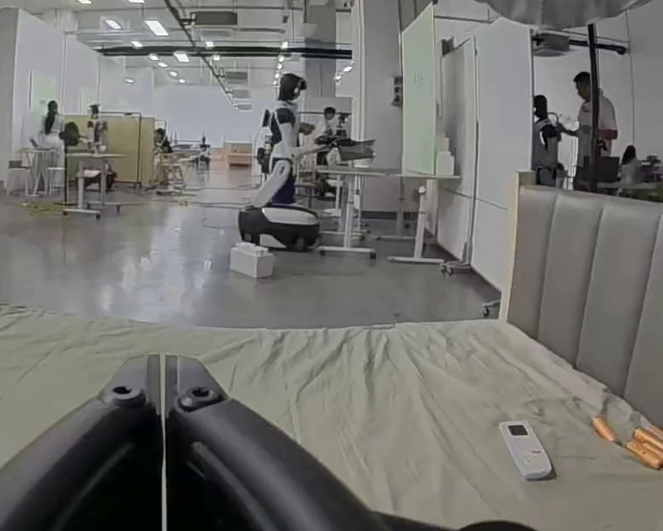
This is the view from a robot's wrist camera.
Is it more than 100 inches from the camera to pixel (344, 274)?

Yes

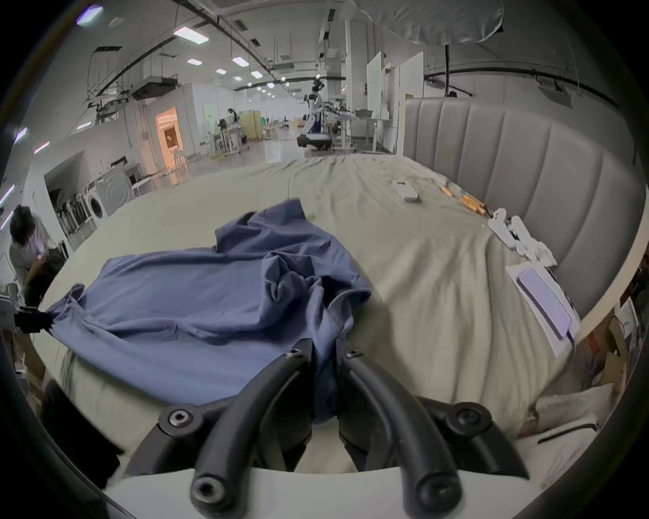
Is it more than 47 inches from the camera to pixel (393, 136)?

Yes

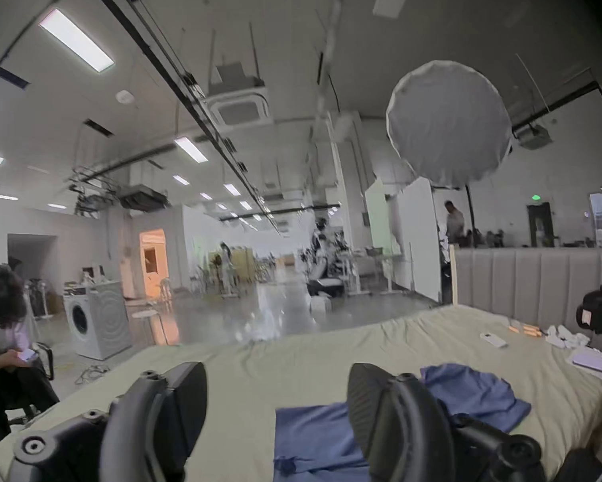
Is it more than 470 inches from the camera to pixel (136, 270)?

No

